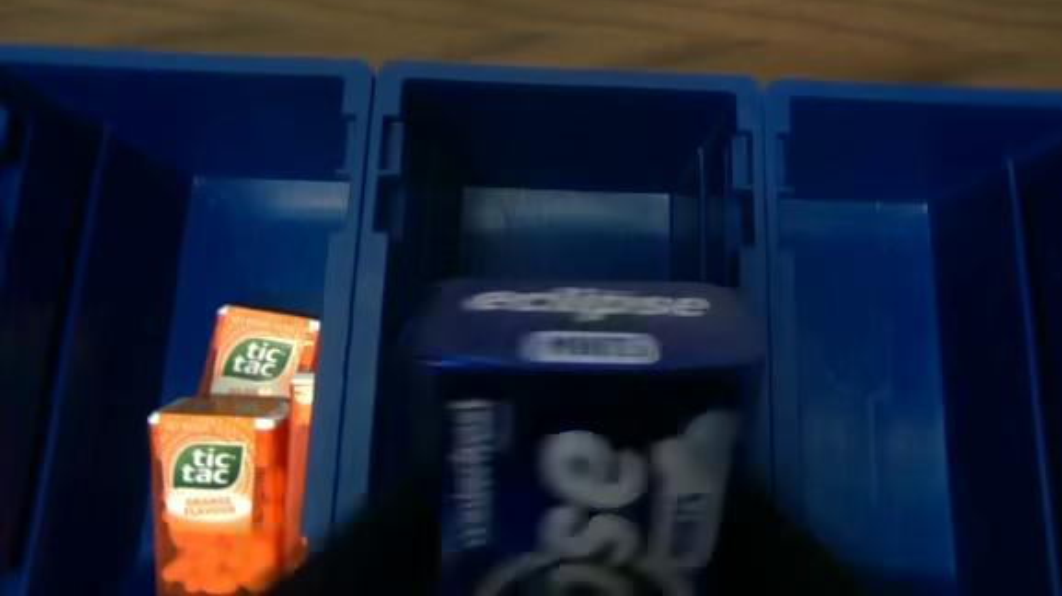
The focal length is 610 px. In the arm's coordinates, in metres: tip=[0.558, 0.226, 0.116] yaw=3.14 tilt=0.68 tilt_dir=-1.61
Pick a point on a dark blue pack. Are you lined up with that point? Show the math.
Dark blue pack: at (573, 431)
Going straight down, the gripper lands at: (587, 455)
Error right in the image ≈ -0.002 m
Error up in the image ≈ 0.006 m
Image right, in the arm's axes = (cos(yaw), sin(yaw)) = (cos(3.14), sin(3.14)) = (-1.000, 0.002)
Image up, in the arm's axes = (-sin(yaw), cos(yaw)) = (-0.002, -1.000)
Move = error right · image right + error up · image up = -0.002 · (-1.000, 0.002) + 0.006 · (-0.002, -1.000) = (0.002, -0.006) m
New position = tip + move = (0.558, 0.226) + (0.002, -0.006) = (0.560, 0.220) m
Length of the move = √(0.002² + (-0.006)²) = 0.006 m
Lined up (within 0.02 m)? 0.006 < 0.02, so yes
